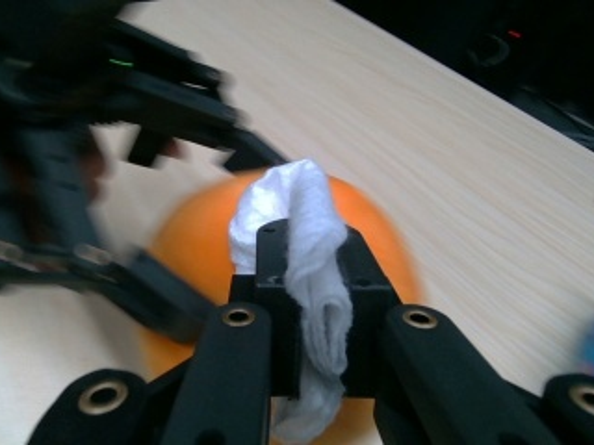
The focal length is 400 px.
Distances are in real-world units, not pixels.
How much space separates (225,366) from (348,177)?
0.309 m

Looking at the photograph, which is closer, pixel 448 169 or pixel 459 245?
pixel 459 245

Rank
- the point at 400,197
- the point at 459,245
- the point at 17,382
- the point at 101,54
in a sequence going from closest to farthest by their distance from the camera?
1. the point at 101,54
2. the point at 17,382
3. the point at 459,245
4. the point at 400,197

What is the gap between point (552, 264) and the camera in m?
0.335

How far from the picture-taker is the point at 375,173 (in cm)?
36.4

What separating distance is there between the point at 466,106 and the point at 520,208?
0.166 metres

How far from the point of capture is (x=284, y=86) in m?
0.433

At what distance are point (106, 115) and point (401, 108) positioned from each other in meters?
0.362

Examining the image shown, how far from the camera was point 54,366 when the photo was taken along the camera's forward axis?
199 millimetres

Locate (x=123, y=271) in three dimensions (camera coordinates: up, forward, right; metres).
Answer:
(-0.015, 0.118, -0.053)

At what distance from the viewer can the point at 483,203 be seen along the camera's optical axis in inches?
14.51

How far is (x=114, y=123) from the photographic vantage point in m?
0.158

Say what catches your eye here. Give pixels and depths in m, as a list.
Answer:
- folded white wipe [305,251]: 0.080 m

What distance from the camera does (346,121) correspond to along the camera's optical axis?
41.1 centimetres

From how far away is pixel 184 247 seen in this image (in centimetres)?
12.0

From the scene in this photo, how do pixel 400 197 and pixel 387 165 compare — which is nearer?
pixel 400 197

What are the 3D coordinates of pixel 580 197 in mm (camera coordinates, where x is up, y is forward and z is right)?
(24, 407, 270)

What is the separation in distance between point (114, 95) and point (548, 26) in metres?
1.646
